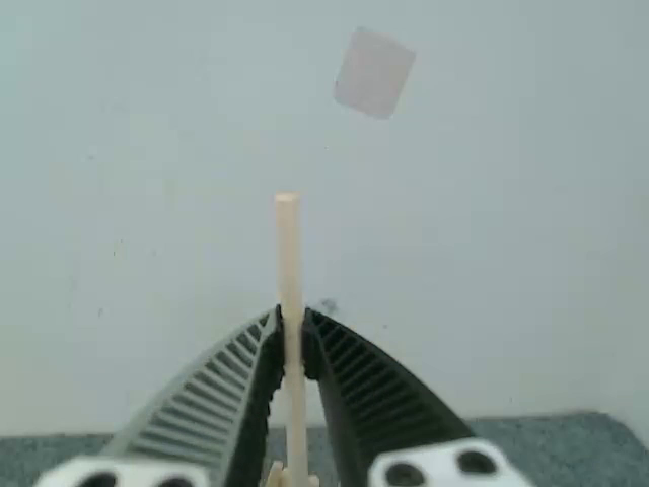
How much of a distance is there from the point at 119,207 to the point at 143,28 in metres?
0.125

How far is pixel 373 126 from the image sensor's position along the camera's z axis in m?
0.386

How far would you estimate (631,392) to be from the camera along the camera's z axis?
0.697 m

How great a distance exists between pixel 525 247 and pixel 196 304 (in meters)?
0.350

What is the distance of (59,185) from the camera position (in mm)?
323

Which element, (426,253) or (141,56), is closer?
(141,56)

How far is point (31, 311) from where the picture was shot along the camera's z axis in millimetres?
349

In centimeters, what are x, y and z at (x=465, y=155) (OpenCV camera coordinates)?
(13.4, -8.3, 42.8)

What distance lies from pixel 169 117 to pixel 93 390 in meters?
0.239

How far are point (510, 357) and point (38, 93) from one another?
54.9cm

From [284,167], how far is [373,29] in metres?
0.127

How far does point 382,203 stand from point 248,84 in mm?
157

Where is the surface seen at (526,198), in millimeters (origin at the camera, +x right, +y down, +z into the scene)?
(210, -48, 472)

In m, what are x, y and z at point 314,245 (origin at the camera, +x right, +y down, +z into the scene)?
(-0.007, 0.000, 0.410)

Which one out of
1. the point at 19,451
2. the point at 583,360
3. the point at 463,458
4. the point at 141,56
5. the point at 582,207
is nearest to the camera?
the point at 463,458

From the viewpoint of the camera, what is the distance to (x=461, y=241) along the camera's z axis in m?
0.466

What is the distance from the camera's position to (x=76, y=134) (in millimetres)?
315

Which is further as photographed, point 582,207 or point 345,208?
point 582,207

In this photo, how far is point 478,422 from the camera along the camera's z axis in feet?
1.920

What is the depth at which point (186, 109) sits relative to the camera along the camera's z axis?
13.08 inches

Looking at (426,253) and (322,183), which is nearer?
(322,183)

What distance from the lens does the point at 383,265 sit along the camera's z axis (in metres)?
0.445

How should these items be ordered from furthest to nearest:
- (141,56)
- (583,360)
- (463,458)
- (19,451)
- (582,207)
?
(583,360)
(582,207)
(19,451)
(141,56)
(463,458)
